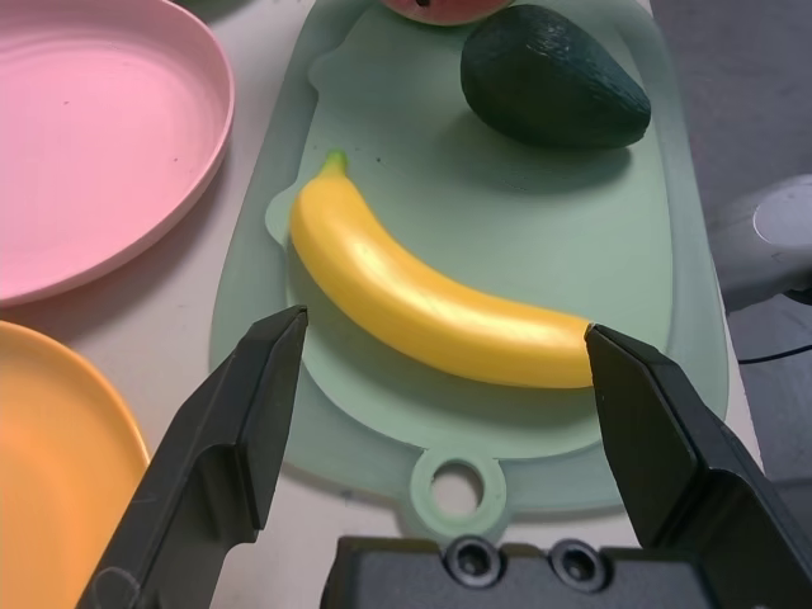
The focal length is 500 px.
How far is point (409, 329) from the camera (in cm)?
19.0
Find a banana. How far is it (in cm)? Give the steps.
Pixel: (475, 335)
Edges: (295, 200), (566, 387)
Span in pixels = √((566 − 295)² + (387 − 200)²) = 329 px
Actual span ≈ 13.1 cm
Depth = focal length × actual span / span in pixels = 500 × 13.1 / 329 = 19.9 cm
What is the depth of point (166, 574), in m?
0.065
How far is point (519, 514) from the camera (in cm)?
18.3
